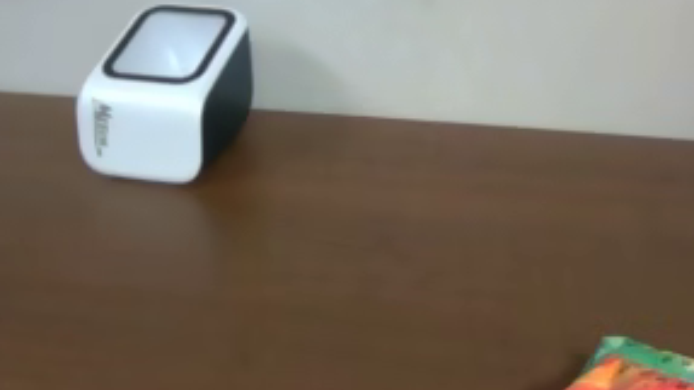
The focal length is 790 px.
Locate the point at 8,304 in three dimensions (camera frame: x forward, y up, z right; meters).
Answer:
(0.432, -0.057, -0.176)

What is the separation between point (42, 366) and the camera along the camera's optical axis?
1.268 ft

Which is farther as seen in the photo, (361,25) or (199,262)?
(361,25)

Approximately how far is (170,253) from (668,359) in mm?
285

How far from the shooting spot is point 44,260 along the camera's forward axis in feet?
1.54

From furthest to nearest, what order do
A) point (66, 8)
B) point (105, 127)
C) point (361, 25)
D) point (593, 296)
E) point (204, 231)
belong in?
1. point (66, 8)
2. point (361, 25)
3. point (105, 127)
4. point (204, 231)
5. point (593, 296)

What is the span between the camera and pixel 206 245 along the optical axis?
1.566 ft

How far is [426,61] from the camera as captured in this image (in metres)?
0.62

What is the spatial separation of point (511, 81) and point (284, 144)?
0.598ft

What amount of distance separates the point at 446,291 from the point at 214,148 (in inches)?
8.35

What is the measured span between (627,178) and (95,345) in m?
0.36

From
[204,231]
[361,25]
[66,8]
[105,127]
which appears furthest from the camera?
[66,8]

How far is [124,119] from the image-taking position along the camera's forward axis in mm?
538

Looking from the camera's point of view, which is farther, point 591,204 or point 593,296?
point 591,204

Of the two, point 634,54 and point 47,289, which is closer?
point 47,289

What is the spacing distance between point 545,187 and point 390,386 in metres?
0.23

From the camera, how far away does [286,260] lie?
0.46 metres

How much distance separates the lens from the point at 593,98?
0.60m

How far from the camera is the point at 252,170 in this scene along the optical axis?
0.56 meters

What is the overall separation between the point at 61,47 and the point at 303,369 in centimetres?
43.0

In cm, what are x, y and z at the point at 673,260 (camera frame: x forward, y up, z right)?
(44.5, -3.9, 19.3)

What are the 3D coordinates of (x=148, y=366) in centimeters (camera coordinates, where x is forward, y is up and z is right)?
(38.2, -8.1, -9.3)

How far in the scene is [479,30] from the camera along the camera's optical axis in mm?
593
